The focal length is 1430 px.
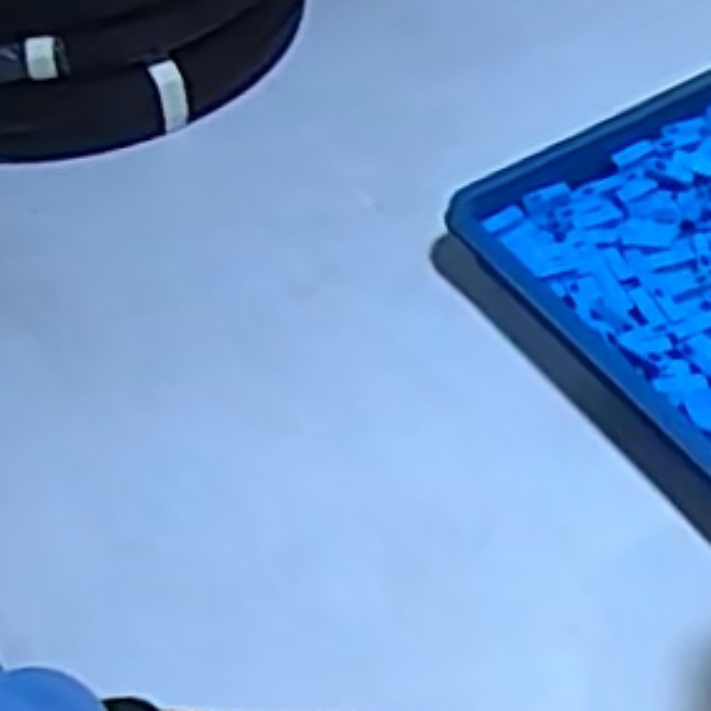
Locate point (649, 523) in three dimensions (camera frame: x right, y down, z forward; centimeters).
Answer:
(12.6, 7.2, 61.1)

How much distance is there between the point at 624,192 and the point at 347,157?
15.7cm

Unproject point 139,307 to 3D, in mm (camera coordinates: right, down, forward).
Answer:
(-107, -24, 714)

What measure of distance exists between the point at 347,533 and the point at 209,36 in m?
0.294

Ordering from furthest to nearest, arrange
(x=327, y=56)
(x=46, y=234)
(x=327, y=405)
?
(x=327, y=56), (x=46, y=234), (x=327, y=405)

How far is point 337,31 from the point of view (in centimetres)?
84.2

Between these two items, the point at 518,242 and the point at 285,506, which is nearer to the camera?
the point at 285,506

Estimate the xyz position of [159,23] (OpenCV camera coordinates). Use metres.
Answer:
(-0.102, -0.173, 0.748)

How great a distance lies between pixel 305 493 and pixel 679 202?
24.9 cm

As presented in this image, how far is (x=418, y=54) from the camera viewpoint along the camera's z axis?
84.5cm

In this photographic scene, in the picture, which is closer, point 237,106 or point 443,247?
point 443,247

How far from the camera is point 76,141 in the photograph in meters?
0.779

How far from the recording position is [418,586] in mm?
602

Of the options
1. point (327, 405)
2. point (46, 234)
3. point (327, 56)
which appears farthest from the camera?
point (327, 56)

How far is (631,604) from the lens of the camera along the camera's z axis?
0.588 meters

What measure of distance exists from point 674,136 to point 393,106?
16.9cm

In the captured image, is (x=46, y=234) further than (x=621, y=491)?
Yes

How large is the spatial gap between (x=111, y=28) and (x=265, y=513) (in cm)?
27.7

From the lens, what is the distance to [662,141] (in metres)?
0.737

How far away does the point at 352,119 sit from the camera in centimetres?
81.3

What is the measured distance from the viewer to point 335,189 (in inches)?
30.14

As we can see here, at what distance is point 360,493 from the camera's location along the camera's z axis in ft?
2.088

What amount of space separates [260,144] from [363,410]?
19.6 cm
